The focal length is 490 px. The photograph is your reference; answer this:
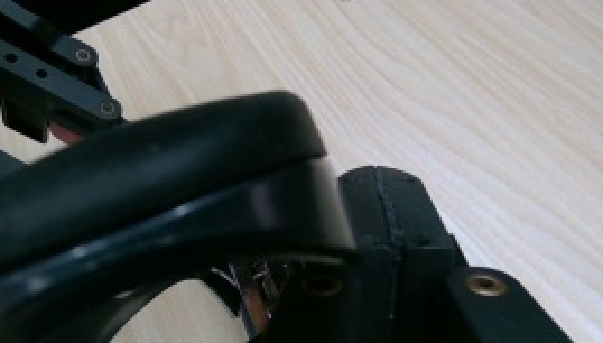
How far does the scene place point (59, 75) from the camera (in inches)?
6.94

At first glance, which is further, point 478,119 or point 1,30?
point 478,119

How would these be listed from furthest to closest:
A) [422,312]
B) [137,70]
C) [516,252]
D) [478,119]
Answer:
1. [137,70]
2. [478,119]
3. [516,252]
4. [422,312]

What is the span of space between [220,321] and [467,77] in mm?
229

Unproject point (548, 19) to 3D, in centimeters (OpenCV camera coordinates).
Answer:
(18.6, -11.5, 35.7)

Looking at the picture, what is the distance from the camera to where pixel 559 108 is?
30.9 centimetres

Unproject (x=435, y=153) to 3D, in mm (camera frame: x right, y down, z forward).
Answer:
(86, -11, 305)

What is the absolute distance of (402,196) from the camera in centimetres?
10.0

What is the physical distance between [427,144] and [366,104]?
54 millimetres

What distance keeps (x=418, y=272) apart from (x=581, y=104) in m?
0.289

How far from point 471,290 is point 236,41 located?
35.7cm

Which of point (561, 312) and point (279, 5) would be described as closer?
point (561, 312)

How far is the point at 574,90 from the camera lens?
0.315 meters

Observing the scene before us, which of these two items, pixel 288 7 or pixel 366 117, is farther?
pixel 288 7

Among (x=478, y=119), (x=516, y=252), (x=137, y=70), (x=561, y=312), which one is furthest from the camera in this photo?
(x=137, y=70)

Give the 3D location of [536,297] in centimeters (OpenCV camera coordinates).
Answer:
(12.2, 6.5, 24.5)

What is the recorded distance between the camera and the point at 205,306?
10.71 inches

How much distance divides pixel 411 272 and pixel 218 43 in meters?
0.351

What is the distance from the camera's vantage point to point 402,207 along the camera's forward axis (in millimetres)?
93

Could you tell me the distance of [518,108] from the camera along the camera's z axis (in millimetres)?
314

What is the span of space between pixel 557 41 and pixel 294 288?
1.140 feet

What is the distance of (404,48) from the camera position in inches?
14.29

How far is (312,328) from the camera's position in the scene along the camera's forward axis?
63 millimetres
